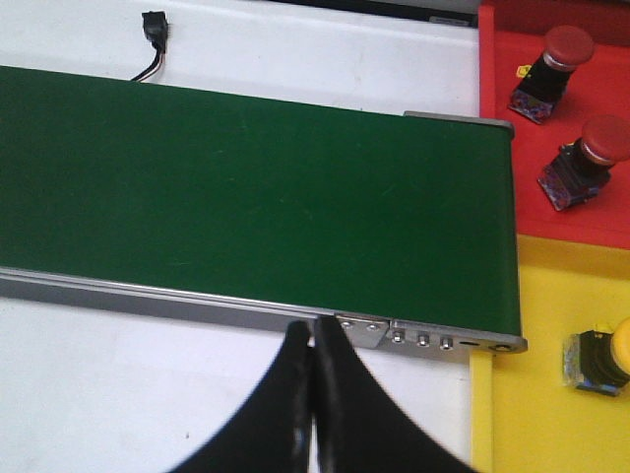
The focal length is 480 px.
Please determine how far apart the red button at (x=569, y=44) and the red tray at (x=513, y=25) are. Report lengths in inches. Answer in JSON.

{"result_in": 4.5}

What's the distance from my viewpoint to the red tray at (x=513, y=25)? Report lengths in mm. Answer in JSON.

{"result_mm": 467}

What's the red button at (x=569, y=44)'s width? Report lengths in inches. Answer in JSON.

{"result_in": 1.4}

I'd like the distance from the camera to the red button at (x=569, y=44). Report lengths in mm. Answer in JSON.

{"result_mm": 366}

